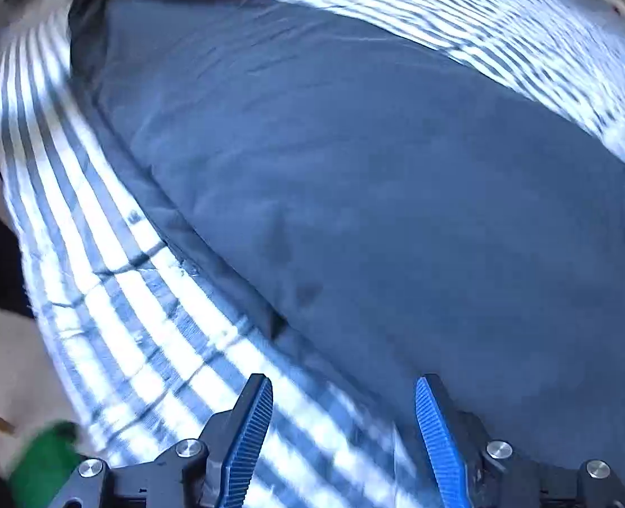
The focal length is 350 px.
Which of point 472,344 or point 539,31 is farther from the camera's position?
point 539,31

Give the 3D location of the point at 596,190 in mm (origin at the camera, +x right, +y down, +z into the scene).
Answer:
(218, -58, 203)

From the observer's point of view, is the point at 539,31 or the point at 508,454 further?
the point at 539,31

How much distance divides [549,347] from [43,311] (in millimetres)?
311

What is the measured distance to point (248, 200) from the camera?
0.204 m

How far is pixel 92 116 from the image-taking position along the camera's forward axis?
0.258 meters

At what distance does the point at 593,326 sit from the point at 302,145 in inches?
8.69

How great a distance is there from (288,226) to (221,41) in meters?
0.232

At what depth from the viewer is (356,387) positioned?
15.6 cm

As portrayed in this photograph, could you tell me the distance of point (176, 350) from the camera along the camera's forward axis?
6.52 inches

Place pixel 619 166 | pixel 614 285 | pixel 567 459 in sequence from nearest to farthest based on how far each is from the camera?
pixel 567 459
pixel 614 285
pixel 619 166

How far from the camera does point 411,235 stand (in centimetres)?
18.9

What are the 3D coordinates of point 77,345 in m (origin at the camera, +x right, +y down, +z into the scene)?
(-0.139, 0.048, 0.165)

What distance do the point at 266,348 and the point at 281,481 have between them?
0.214 feet

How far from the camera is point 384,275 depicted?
0.179 meters

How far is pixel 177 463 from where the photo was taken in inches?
2.47

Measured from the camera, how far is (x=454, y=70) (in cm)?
26.2

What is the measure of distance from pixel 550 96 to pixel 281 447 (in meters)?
0.366

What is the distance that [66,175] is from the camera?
228 millimetres

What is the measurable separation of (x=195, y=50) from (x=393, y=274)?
285 millimetres

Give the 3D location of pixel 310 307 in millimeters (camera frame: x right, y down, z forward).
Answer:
(-1, 27, 174)

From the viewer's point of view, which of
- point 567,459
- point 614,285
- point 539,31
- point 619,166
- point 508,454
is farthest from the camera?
point 539,31

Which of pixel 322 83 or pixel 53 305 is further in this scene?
pixel 322 83
